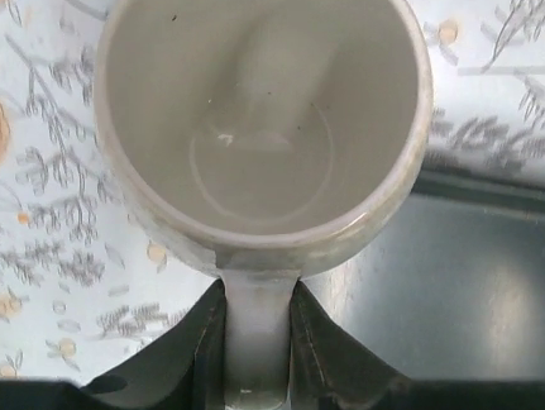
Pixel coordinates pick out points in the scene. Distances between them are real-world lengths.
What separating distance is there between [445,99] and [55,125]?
186 mm

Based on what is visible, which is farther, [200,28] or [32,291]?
[32,291]

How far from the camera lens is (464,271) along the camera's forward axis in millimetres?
248

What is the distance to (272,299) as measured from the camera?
125mm

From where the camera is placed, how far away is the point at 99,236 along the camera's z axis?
0.244 meters

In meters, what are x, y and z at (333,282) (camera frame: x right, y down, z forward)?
(0.031, 0.040, 0.248)

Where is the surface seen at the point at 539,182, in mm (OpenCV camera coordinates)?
(131, -11, 241)

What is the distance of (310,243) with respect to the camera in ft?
0.388

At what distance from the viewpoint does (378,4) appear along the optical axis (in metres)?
0.130

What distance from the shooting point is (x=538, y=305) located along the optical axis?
0.825 ft

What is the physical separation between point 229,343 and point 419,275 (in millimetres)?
150

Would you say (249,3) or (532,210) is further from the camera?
(532,210)

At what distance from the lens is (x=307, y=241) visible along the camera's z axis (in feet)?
0.387

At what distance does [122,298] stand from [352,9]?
18.1 centimetres

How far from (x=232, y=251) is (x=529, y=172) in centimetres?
18.5

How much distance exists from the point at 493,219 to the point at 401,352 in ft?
0.272

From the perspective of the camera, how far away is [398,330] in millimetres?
253

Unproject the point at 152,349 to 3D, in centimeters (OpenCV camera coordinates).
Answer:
(-2.3, 2.7, 9.2)

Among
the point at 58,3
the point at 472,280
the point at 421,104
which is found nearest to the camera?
the point at 421,104

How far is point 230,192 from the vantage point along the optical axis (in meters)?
0.171

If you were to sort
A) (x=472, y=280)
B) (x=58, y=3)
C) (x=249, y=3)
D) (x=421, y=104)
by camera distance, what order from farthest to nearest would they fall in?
(x=472, y=280)
(x=58, y=3)
(x=249, y=3)
(x=421, y=104)

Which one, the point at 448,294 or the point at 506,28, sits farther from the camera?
the point at 448,294

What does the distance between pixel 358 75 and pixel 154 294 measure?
157 millimetres
